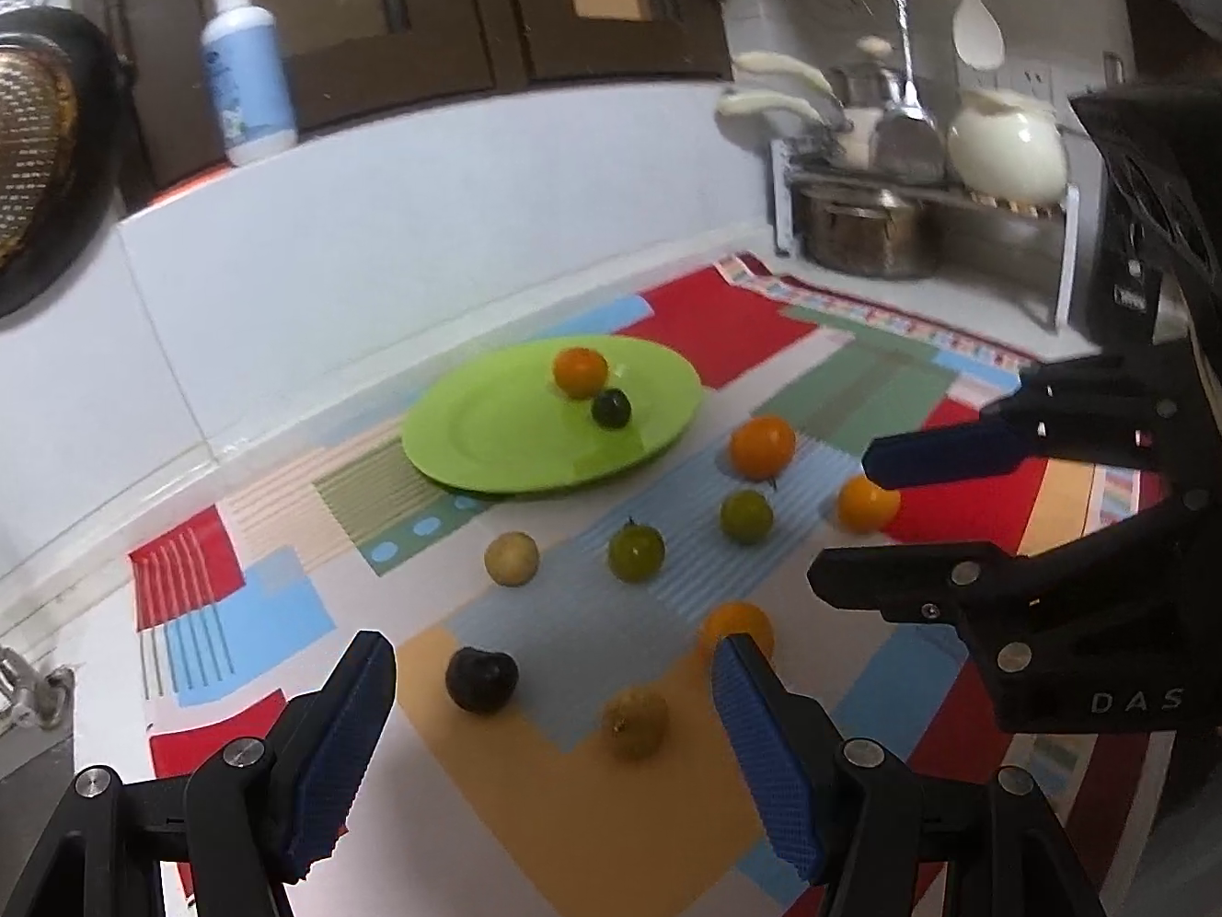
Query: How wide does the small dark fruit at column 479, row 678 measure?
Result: Just about 30 millimetres.
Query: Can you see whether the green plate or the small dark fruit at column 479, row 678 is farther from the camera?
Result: The green plate, by depth.
